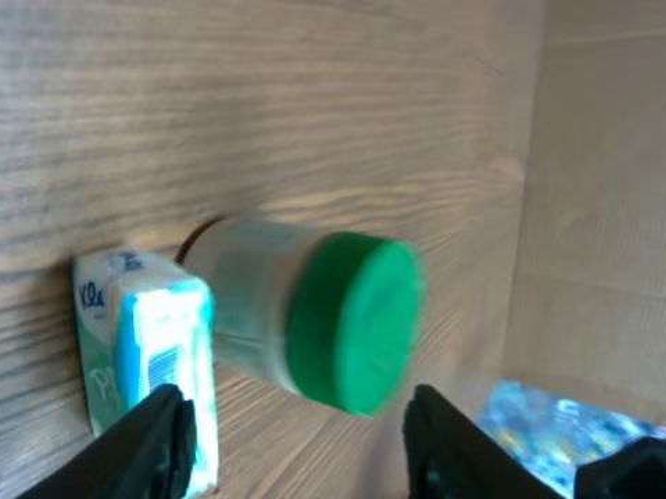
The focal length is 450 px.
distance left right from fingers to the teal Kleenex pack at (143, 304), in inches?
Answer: Should be 1.5 in left.
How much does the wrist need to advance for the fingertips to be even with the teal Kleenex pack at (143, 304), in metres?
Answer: Roughly 0.034 m ahead of the tips.
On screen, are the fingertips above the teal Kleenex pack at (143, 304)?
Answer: No.
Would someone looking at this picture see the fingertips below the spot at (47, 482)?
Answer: No.
